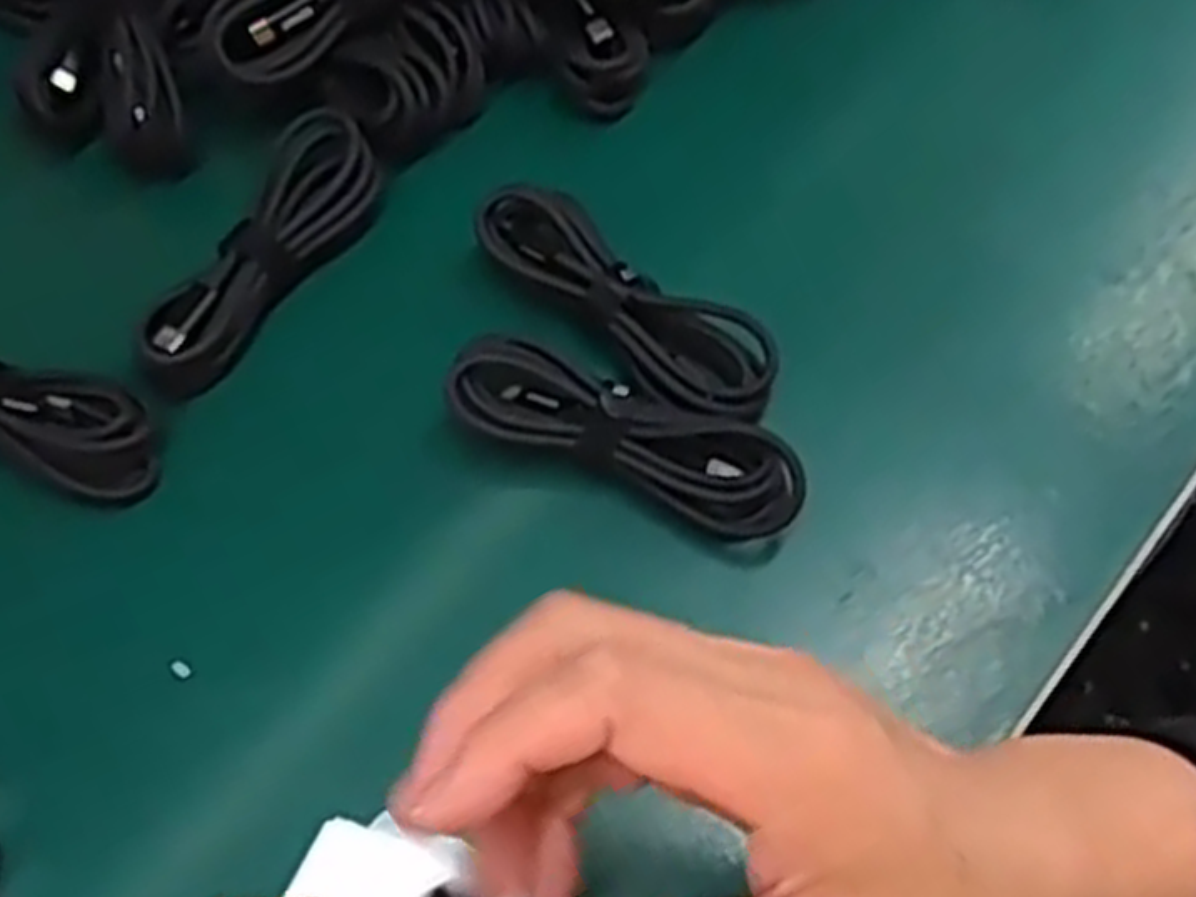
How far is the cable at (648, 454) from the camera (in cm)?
41.1
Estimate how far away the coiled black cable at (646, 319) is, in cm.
42.7
